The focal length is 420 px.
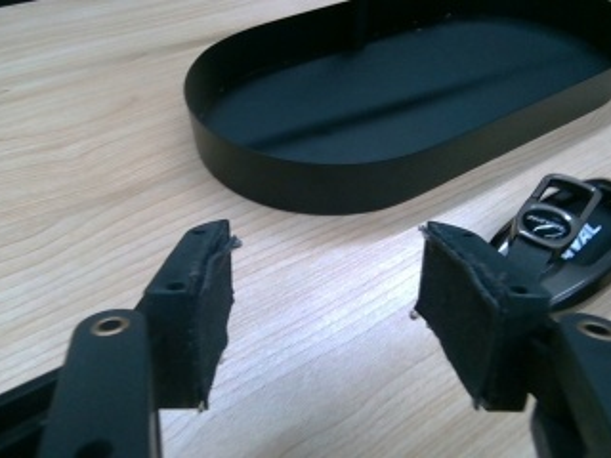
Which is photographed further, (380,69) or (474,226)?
(380,69)

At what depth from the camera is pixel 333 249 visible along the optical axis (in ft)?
0.596

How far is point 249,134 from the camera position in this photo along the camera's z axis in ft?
0.770

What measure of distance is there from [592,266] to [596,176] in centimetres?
8.0

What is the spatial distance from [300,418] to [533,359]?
8.5 centimetres

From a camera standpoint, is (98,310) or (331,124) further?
(331,124)

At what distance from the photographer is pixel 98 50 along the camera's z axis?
311 millimetres

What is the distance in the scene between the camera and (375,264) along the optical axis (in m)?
0.177

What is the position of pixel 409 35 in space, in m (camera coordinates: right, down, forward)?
(0.080, -0.151, 0.324)

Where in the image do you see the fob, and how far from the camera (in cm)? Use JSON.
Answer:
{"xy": [571, 239], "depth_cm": 16.4}

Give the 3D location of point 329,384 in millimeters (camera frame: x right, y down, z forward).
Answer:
(8, 53, 141)

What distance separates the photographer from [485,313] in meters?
0.074

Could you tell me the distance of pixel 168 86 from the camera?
0.274 meters

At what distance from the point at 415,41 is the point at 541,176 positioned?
159mm

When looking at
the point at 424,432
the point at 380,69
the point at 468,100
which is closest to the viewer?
the point at 424,432

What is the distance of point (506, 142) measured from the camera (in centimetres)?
22.0

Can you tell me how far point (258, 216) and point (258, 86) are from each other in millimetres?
115

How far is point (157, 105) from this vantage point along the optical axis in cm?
25.8
